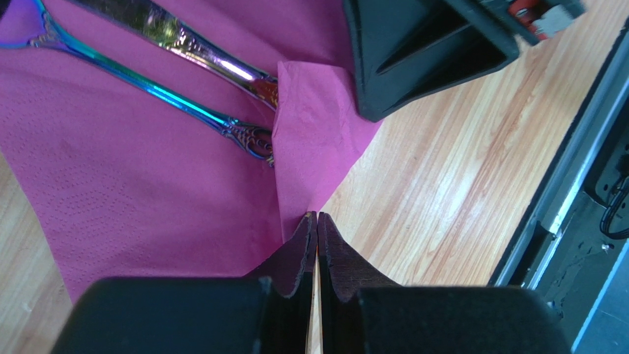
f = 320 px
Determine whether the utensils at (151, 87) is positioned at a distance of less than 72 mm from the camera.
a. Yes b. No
b.

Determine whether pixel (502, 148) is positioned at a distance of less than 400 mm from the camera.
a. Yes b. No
a.

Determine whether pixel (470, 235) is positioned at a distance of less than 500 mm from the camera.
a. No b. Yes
b.

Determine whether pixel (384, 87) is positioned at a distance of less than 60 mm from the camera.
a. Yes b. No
b.

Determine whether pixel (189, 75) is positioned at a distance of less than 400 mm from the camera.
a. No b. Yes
b.

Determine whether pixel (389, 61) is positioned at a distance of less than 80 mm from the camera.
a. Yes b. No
b.

